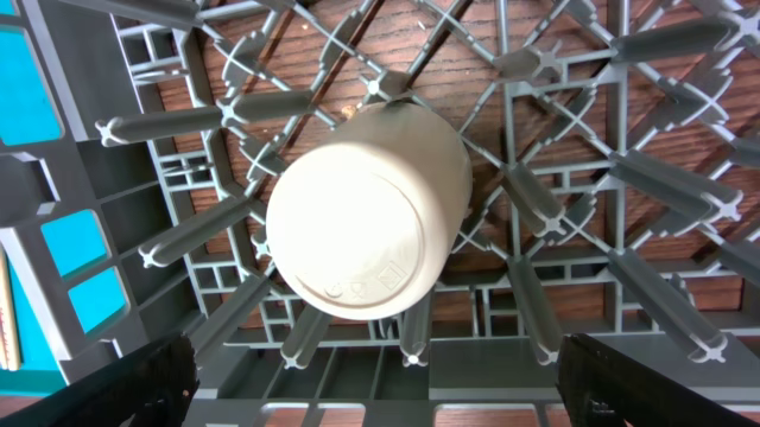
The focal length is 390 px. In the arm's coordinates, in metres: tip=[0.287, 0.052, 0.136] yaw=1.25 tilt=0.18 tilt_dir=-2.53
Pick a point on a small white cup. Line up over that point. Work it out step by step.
Small white cup: at (356, 225)
Spot straight below the gripper: (386, 306)
Gap right in the picture ≈ -0.009 m
Gap up in the picture ≈ 0.024 m
Picture right, in the arm's axes = (cos(yaw), sin(yaw)) = (cos(1.25), sin(1.25)) = (0.315, 0.949)
Picture up, in the arm's axes = (-sin(yaw), cos(yaw)) = (-0.949, 0.315)
Move = gap right × picture right + gap up × picture up = -0.009 × (0.315, 0.949) + 0.024 × (-0.949, 0.315) = (-0.026, -0.001) m
Goal = tip + move = (0.287, 0.052) + (-0.026, -0.001) = (0.261, 0.051) m
Length of the move = √((-0.026)² + (-0.001)²) = 0.026 m
Lined up before the move (within 0.02 m)? 0.026 ≥ 0.02, so no
